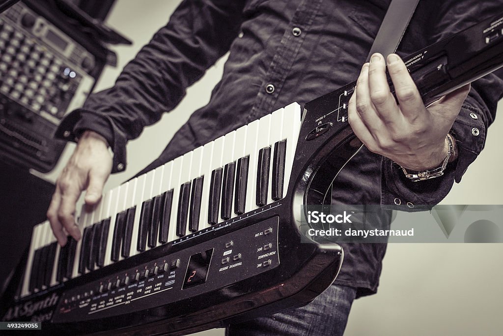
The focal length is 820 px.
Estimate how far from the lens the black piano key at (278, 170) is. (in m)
1.072 m
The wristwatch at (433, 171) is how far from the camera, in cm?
105.3 cm
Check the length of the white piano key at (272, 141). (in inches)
5.1 in
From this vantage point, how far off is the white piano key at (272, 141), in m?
1.116 m
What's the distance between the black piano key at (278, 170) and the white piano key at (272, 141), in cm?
5.9 cm
